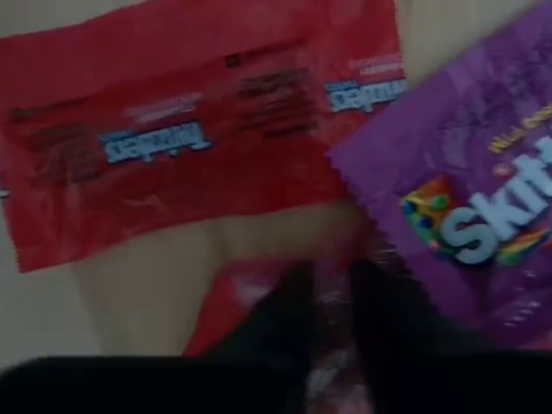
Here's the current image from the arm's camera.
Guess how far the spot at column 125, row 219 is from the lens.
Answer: 10.6 cm
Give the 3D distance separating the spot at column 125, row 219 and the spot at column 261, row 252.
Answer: 3.9 cm
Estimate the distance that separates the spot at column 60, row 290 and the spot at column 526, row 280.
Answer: 13.4 cm
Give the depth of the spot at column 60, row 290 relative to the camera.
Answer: 11.1 cm
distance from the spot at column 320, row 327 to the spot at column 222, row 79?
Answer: 7.2 cm
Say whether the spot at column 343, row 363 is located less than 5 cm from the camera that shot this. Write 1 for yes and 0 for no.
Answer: 0
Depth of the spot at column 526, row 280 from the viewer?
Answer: 10.2 cm
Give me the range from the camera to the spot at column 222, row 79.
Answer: 9.7 cm
